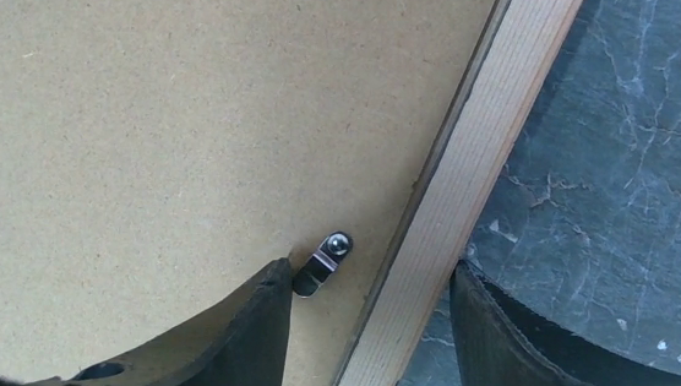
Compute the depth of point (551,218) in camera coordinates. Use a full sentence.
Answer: Seen from the camera, point (551,218) lies at a depth of 147 mm.
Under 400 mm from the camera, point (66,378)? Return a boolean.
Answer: True
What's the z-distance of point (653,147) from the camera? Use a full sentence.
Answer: Point (653,147) has a depth from the camera of 139 mm.
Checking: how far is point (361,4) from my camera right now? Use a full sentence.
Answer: The distance from the camera to point (361,4) is 140 mm.
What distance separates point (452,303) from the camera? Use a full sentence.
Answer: The depth at point (452,303) is 137 mm.
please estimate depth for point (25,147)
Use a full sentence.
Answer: The estimated depth of point (25,147) from the camera is 163 mm.
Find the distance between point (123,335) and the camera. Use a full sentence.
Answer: Relative to the camera, point (123,335) sits at a depth of 170 mm.
